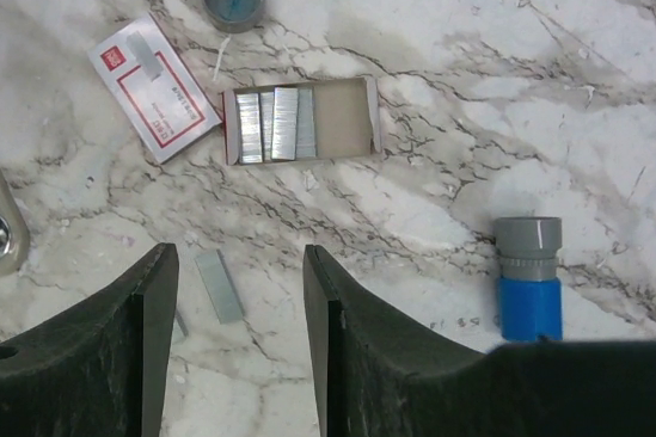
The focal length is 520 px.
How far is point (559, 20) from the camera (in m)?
0.267
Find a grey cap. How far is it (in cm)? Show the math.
Pixel: (527, 235)
Edge pixels: (528, 217), (528, 279)
Size in pixels = 279 - 217 = 62 px
Actual size ≈ 2.9 cm
Distance = focal length × actual size / size in pixels = 520 × 2.9 / 62 = 24.3 cm
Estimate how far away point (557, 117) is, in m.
0.266
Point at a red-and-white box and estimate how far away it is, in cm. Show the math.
Pixel: (151, 82)
Edge pixels: (117, 32), (190, 142)
Size in pixels = √((190 - 117)² + (142 - 32)²) = 132 px
Actual size ≈ 6.8 cm
Distance = focal length × actual size / size in pixels = 520 × 6.8 / 132 = 26.8 cm
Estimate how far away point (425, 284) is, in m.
0.267
